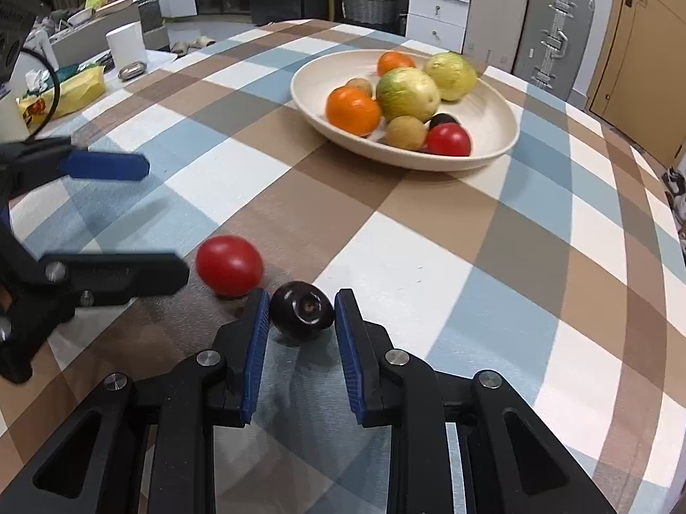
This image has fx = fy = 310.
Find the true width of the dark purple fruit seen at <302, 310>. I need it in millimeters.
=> roughly 24 millimeters
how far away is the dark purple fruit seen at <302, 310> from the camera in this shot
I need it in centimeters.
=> About 12.3 centimeters from the camera.
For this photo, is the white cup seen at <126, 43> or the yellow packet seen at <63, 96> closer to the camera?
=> The yellow packet is the nearer one.
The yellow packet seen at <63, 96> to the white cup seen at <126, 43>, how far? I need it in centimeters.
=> It's about 21.8 centimeters.
